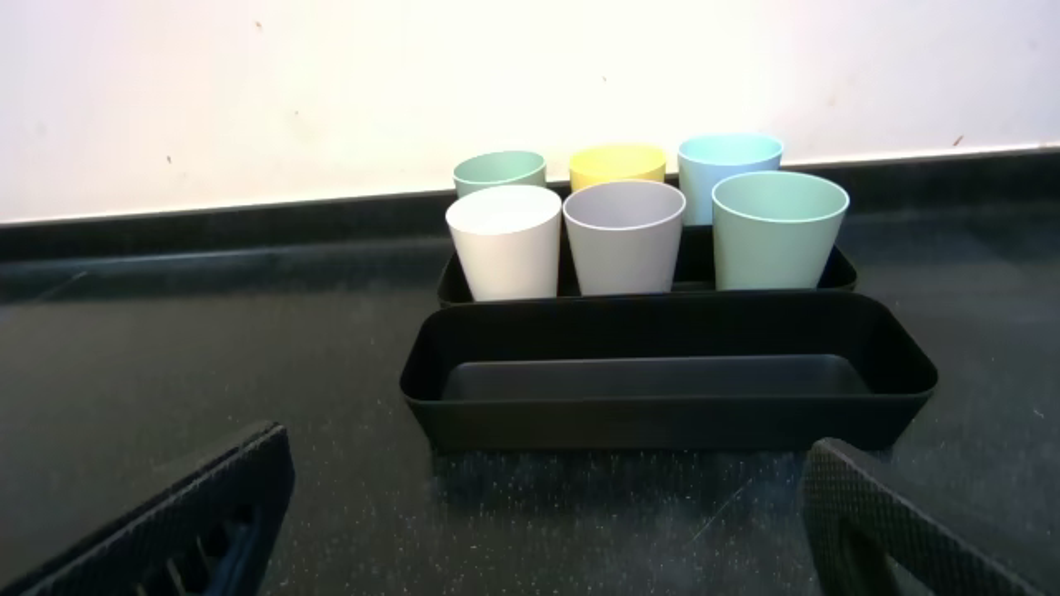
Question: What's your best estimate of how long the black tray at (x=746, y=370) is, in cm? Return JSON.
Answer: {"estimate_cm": 25.9}

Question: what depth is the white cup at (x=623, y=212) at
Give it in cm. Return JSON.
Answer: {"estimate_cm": 36.2}

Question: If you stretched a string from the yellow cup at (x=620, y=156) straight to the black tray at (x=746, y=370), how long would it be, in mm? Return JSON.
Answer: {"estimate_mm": 192}

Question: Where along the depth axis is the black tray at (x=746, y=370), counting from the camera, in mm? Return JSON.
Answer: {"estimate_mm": 316}

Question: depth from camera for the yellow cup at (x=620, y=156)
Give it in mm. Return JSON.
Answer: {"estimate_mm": 418}

